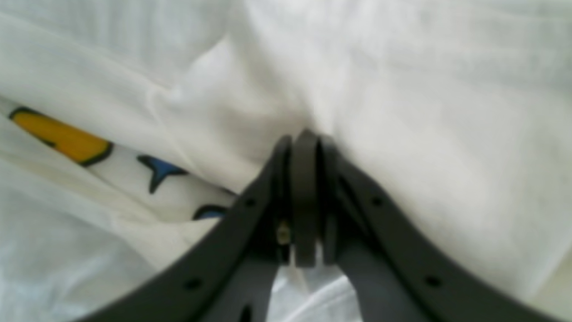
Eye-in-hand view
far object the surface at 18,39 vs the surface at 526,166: the surface at 18,39
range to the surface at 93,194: 141 millimeters
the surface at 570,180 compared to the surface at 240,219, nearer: the surface at 240,219
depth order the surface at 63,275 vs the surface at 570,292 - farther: the surface at 63,275
